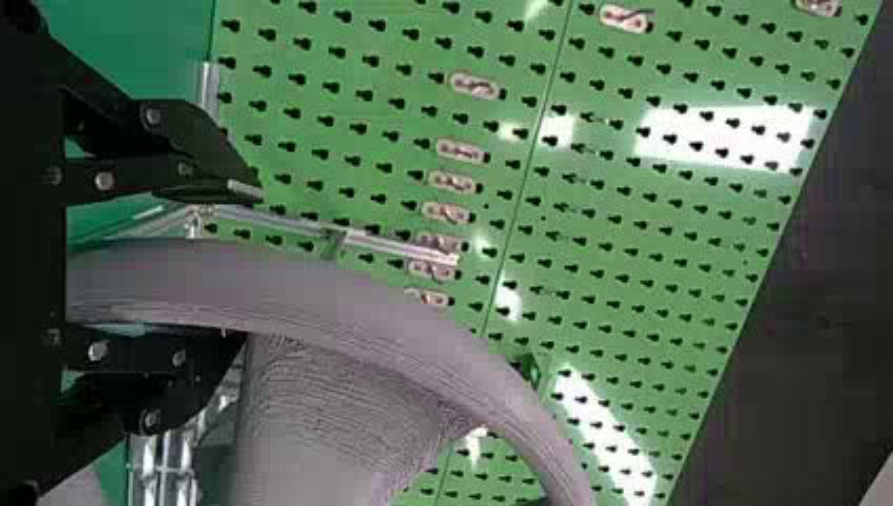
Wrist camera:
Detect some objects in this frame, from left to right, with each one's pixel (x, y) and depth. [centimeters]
small metal plate: [430, 298], 78.9 cm
small metal plate: [437, 273], 77.6 cm
small metal plate: [447, 148], 72.2 cm
small metal plate: [449, 213], 75.1 cm
small metal plate: [449, 245], 76.4 cm
small metal plate: [458, 184], 73.9 cm
small metal plate: [462, 83], 69.7 cm
green perforated metal panel: [620, 201], 77.6 cm

